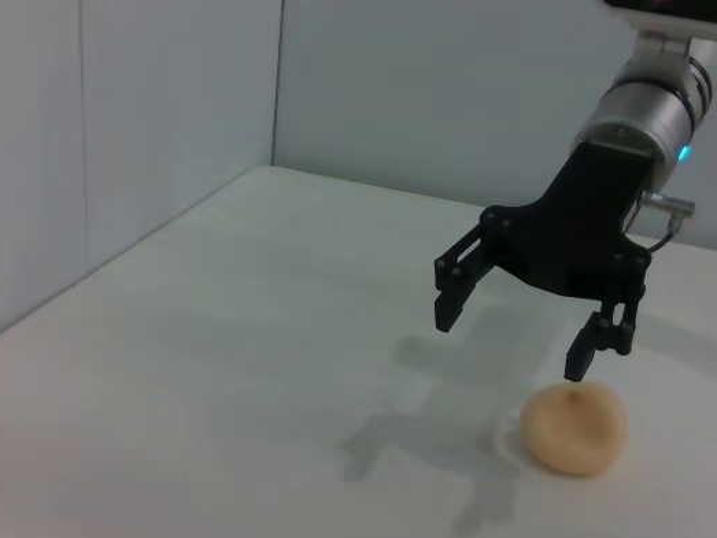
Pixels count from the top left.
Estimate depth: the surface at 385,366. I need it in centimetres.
About 59.2 centimetres.

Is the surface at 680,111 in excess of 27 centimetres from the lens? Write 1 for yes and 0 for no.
1

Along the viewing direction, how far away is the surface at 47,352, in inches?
Roughly 21.8 inches from the viewpoint.

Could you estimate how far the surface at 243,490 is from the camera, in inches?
That's 17.8 inches.

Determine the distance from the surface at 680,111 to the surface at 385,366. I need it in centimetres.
Roughly 25.2 centimetres in a straight line.

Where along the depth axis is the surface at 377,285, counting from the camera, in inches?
Maybe 28.0 inches.

